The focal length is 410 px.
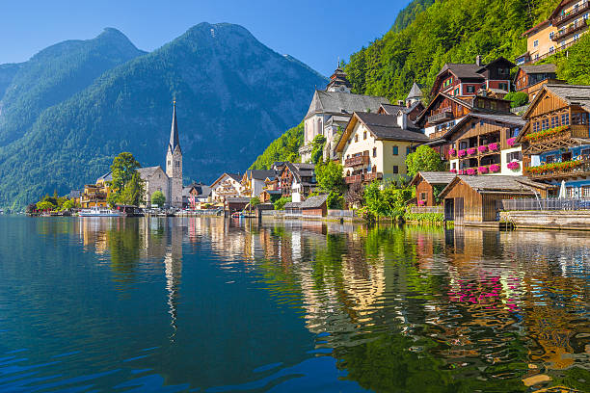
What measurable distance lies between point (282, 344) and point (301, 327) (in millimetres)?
1136

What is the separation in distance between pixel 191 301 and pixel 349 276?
255 inches

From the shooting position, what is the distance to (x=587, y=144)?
1639 inches

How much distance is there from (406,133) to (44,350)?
73628 mm

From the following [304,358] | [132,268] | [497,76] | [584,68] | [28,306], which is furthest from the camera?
[497,76]

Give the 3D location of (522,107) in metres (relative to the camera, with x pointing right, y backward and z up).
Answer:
(37.92, -67.88, 14.83)

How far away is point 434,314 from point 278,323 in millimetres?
4064

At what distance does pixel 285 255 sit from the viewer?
2416cm

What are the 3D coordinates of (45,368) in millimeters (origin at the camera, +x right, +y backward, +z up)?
(-4604, -7539, -3179)

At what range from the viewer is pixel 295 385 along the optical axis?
6602 mm

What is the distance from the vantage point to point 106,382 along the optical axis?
6.82 meters

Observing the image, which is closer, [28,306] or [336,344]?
[336,344]

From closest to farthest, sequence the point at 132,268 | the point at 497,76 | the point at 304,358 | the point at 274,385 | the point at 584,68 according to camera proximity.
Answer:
the point at 274,385
the point at 304,358
the point at 132,268
the point at 584,68
the point at 497,76

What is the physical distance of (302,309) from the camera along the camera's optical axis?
1141 cm

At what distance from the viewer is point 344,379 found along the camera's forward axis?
678 centimetres

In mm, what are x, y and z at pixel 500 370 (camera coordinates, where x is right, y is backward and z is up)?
(3527, -6992, -2981)

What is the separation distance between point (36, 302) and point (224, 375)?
900cm

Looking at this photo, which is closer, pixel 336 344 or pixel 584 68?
pixel 336 344

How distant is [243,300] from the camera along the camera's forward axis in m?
12.8

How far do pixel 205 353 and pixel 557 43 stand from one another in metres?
93.5

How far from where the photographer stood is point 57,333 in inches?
379

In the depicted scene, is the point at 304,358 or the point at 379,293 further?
the point at 379,293

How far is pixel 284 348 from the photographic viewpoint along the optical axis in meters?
8.38
